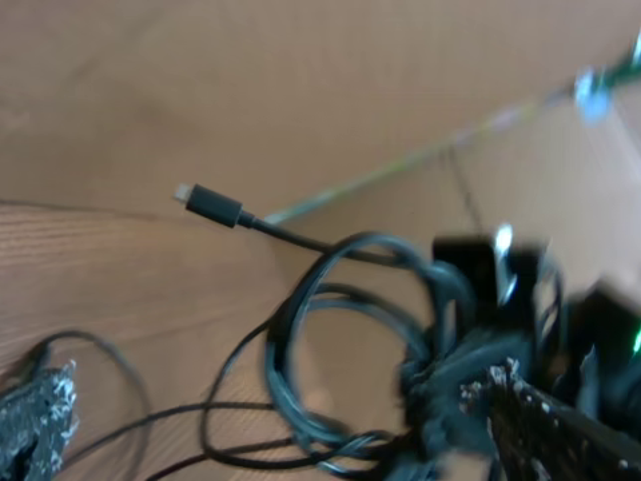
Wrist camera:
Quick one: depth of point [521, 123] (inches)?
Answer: 35.6 in
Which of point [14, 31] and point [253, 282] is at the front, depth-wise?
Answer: Point [14, 31]
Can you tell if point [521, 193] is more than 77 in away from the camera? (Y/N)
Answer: N
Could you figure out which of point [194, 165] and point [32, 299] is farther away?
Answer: Point [194, 165]
